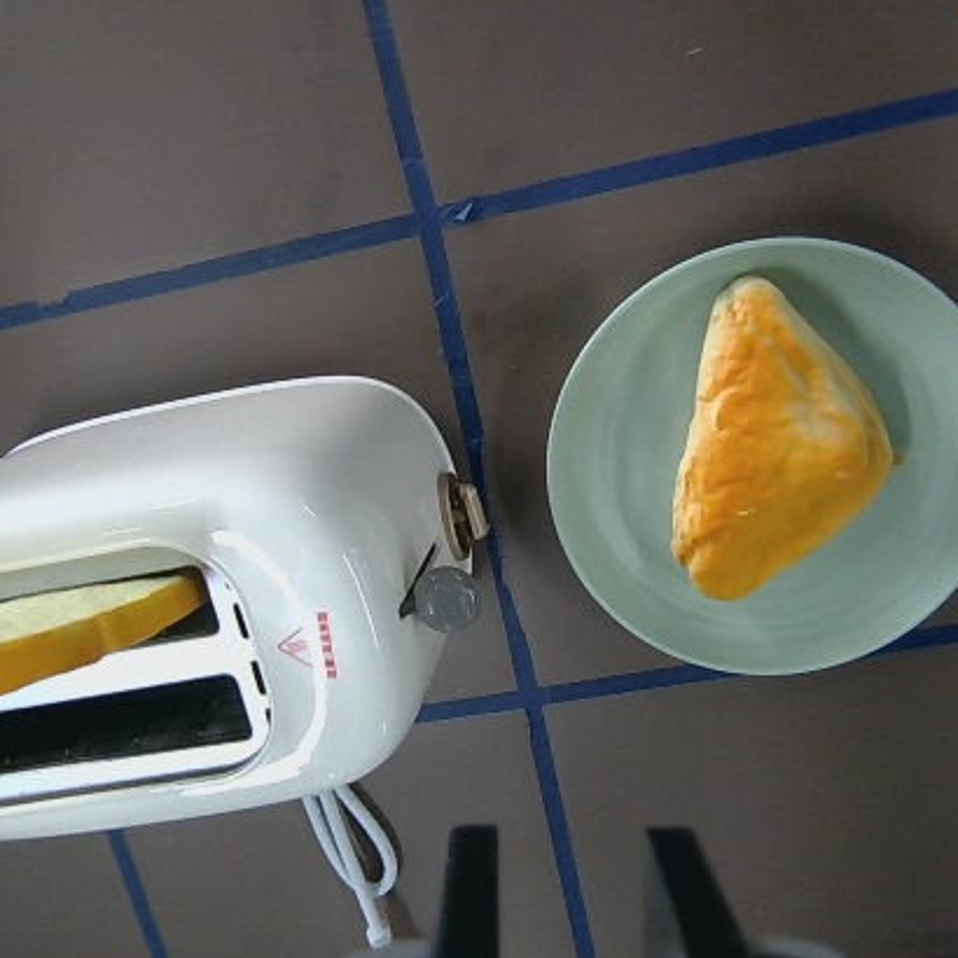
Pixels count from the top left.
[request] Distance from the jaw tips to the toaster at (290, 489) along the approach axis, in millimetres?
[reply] 208
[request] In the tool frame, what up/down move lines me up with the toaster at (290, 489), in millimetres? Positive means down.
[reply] -44
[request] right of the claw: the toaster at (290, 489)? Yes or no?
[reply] no
